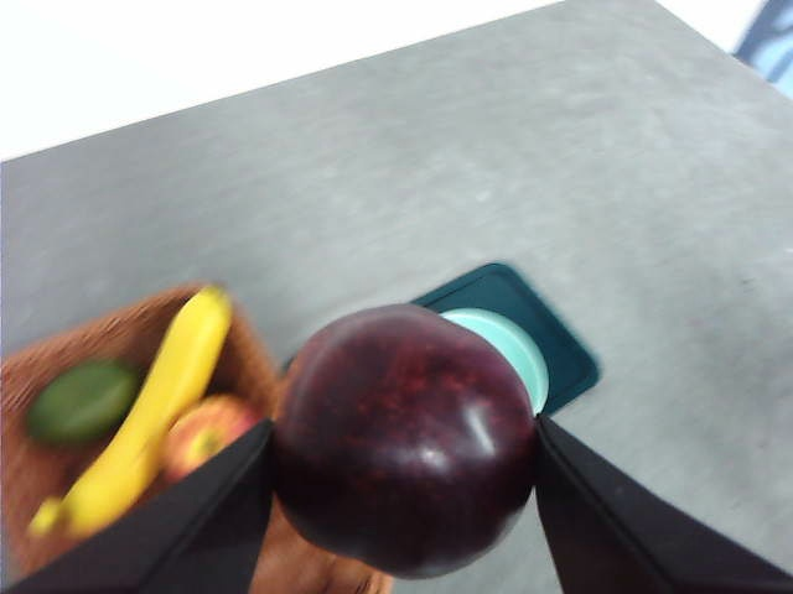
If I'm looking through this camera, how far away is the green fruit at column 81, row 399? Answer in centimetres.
40.6 cm
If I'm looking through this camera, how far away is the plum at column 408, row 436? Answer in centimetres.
9.9 cm
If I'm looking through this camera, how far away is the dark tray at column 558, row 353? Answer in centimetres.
54.9 cm
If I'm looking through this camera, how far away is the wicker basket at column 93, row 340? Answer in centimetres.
43.1 cm
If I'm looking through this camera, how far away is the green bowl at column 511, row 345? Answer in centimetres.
49.5 cm
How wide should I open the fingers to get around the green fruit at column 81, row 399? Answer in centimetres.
5.4 cm
